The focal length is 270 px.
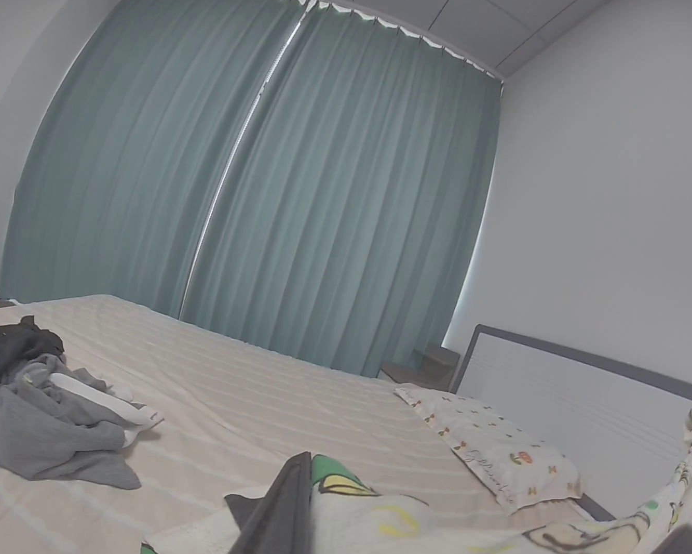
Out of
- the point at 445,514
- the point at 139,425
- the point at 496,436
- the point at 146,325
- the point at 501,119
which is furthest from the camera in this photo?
the point at 501,119

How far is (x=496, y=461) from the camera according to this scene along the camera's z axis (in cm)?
56.2

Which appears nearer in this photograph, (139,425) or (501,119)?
(139,425)

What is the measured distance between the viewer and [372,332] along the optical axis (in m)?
1.60

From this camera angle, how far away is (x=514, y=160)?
1605mm

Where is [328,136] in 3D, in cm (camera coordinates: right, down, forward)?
(-8.9, -84.9, 155.9)

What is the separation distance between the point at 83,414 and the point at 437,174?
1988 mm

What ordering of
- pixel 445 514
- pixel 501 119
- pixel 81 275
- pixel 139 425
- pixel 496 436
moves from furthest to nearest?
pixel 501 119, pixel 81 275, pixel 496 436, pixel 445 514, pixel 139 425

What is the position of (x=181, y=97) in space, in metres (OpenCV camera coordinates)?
(-0.992, -1.194, 1.379)

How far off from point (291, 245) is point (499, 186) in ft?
4.71

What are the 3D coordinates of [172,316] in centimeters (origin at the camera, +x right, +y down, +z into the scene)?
(-100.4, 20.3, 134.6)

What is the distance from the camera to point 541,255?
1186mm

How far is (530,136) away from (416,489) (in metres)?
2.00

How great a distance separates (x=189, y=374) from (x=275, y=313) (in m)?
0.84

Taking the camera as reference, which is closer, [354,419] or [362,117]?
[354,419]

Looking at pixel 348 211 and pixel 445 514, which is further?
pixel 348 211

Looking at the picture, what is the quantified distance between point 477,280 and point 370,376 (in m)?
0.91

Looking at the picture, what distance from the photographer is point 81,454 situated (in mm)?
200

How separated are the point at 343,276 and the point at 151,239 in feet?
3.80

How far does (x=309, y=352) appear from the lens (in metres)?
1.51

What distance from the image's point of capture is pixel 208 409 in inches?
19.96

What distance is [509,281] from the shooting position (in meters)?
1.36

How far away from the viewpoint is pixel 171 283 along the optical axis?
136.1cm
